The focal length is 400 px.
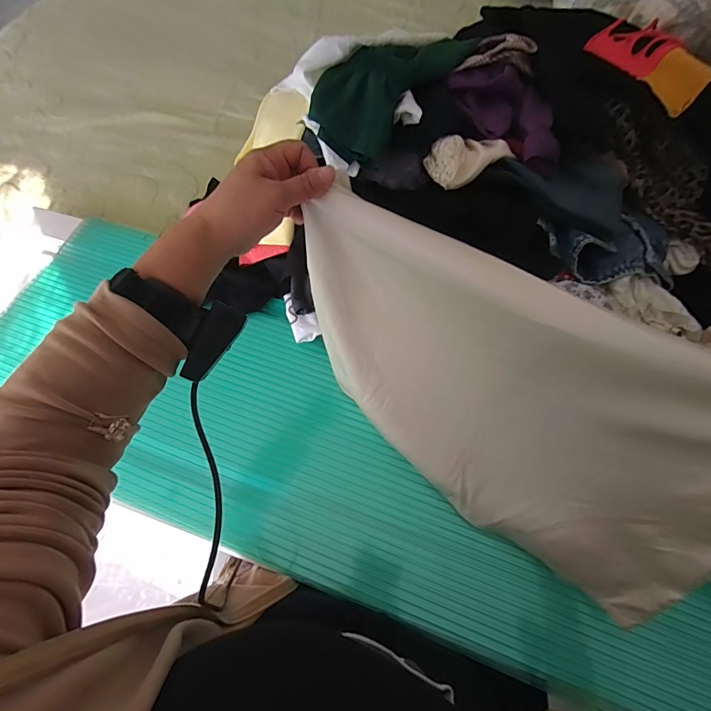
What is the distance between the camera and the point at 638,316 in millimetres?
504

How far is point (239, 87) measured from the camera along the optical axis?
3.317 feet

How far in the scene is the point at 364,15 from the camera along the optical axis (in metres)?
1.159

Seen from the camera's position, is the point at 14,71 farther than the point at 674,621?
Yes

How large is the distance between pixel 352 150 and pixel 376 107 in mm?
55

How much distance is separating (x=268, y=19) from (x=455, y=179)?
3.478 feet

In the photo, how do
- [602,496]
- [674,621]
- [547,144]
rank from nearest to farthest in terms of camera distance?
[602,496] < [547,144] < [674,621]

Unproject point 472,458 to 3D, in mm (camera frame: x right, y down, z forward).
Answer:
(138, 120, 463)

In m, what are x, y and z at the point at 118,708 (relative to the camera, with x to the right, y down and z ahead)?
(-0.115, 0.171, 0.192)

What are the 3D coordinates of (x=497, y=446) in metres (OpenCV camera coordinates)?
(0.160, 0.102, 0.445)

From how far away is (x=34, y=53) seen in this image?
1.096m

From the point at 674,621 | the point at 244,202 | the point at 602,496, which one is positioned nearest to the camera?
the point at 244,202

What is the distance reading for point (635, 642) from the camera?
0.573 metres

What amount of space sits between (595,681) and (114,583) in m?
1.054

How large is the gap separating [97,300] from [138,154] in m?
0.806

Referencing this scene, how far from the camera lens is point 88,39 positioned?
3.687 feet

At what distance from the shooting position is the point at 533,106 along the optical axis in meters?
0.519

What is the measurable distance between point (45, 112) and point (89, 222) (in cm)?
51.1

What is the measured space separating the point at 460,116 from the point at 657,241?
0.339 meters

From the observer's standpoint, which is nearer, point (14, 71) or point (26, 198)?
point (26, 198)

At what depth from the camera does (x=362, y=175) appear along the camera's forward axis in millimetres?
519

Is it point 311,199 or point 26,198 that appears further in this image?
point 26,198

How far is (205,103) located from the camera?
982mm
